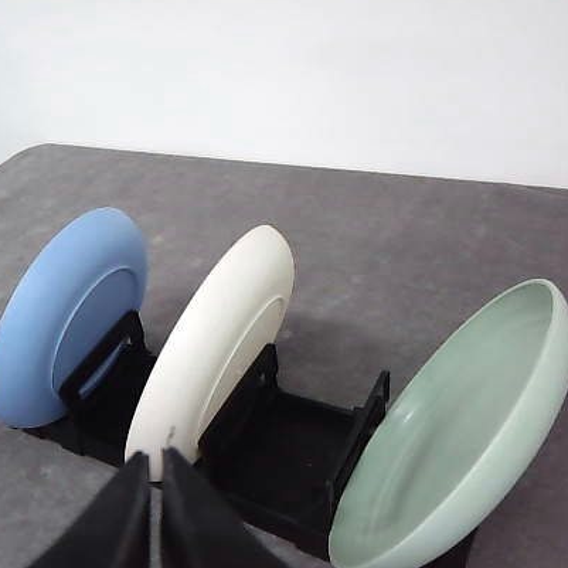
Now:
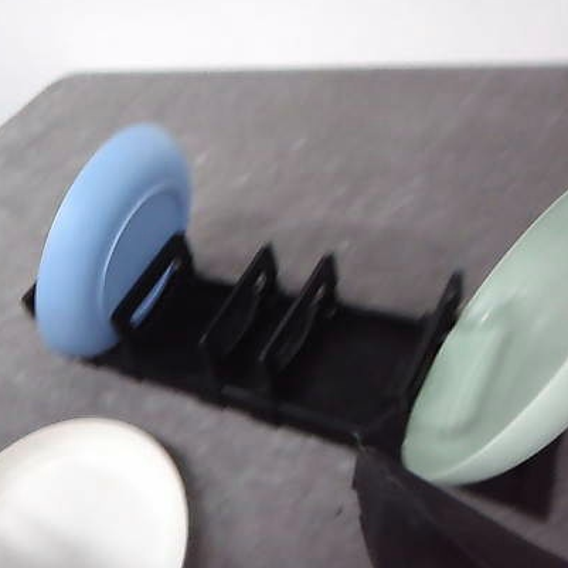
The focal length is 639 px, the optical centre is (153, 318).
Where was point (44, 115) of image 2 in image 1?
[10, 181]
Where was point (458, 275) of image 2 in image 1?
[387, 372]
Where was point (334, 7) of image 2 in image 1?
[290, 112]
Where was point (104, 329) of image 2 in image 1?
[51, 401]
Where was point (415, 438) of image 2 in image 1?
[341, 529]
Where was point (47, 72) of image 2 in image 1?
[17, 141]
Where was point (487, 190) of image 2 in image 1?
[419, 294]
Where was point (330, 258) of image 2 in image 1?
[273, 347]
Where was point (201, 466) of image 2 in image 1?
hidden
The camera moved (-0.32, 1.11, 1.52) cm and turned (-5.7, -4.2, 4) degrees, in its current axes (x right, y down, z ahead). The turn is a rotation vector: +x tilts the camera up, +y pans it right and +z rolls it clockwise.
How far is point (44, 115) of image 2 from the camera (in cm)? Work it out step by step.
Same point in image 1: (10, 181)
Lens distortion: small
With the camera's turn undone = (10, 181) rotated by (5.7, 4.2, -4) degrees = (44, 124)
Shift in y = 124 - 115 = 9 px, too small to triangulate
Estimated depth: about 100.2 cm
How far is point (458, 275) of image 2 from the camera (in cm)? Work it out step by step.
Same point in image 1: (387, 372)
Lens distortion: small
With the camera's turn undone = (387, 372) rotated by (5.7, 4.2, -4) degrees = (442, 290)
Shift in x = 442 - 458 = -16 px
Pixels from centre = 442 - 153 = 289 px
Depth = (focal length * move right - pixels from centre * move ahead) / shift = (639 * (-0.32) - 289 * 1.52) / (-16) = (-204.48 - 439.28) / (-16) = -643.76 / (-16) = 40.2 cm
